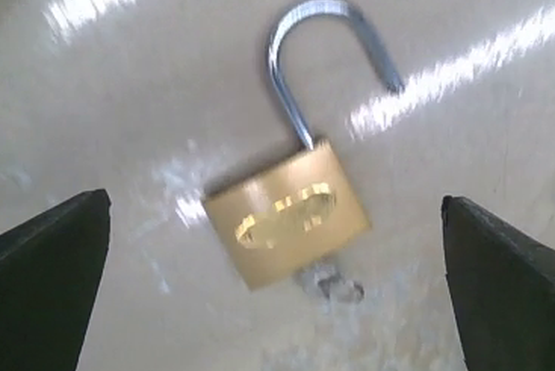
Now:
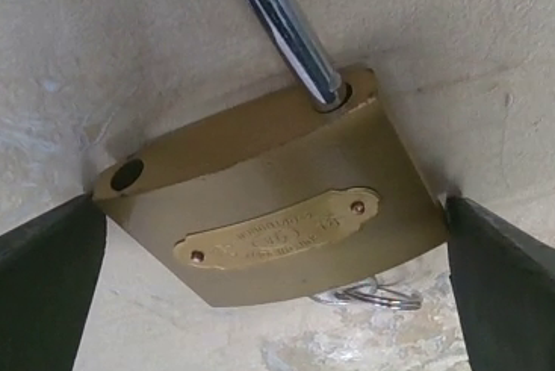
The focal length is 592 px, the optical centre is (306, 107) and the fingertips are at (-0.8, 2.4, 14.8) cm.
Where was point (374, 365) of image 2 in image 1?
out of view
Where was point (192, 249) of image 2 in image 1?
[245, 230]
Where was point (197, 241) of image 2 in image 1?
[248, 224]
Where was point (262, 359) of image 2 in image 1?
out of view
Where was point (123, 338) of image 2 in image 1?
[171, 353]
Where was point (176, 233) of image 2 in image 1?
[238, 219]
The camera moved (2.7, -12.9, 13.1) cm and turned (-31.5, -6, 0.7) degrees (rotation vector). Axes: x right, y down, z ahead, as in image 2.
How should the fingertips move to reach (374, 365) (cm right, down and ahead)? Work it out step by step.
Same point in image 1: out of view, so can't triangulate
Estimated depth ≈ 21.1 cm
Right of the camera = (x - centre x) × depth / focal length = (374 - 306) × 21.1 / 592 = 2.4 cm
Down from the camera = (y - centre y) × depth / focal length = (365 - 107) × 21.1 / 592 = 9.2 cm
Offset = (right, down, depth) - fingertips = (2.4, 9.2, 21.1) - (-0.8, 2.4, 14.8) = (3.2, 6.8, 6.3) cm
Between the fingers? no
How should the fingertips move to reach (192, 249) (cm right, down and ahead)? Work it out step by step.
Same point in image 1: (245, 230)
Lens distortion: small
Corrected for the turn = (245, 230) rotated by (31.5, 6, -0.7) degrees = (307, -105)
Disparity in y = -105 - 249 = -354 px
Pixels from centre = -105 - 107 = -212 px
Depth = (focal length × move down - pixels from centre × move ahead) / disparity = (592 × (-12.9) - (-212) × 13.1) / (-354) = (-7636.8 - (-2777.2)) / (-354) = -4859.6 / (-354) = 13.7 cm
Right of the camera = (x - centre x) × depth / focal length = (192 - 306) × 13.7 / 592 = -2.6 cm
Down from the camera = (y - centre y) × depth / focal length = (249 - 107) × 13.7 / 592 = 3.3 cm
Offset = (right, down, depth) - fingertips = (-2.6, 3.3, 13.7) - (-0.8, 2.4, 14.8) = (-1.8, 0.9, -1.1) cm
Between the fingers? yes
